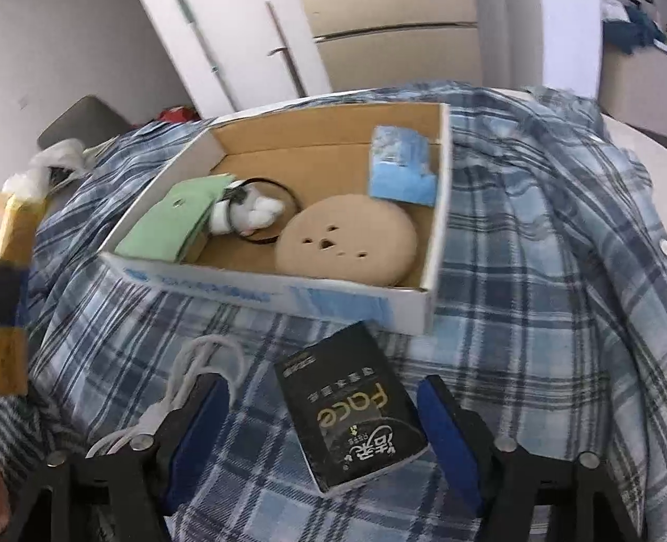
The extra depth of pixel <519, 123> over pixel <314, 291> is 59 mm.
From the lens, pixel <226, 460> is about 133 mm away.
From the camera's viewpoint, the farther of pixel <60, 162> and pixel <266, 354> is pixel <60, 162>.
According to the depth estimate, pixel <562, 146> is 162 mm from the camera.
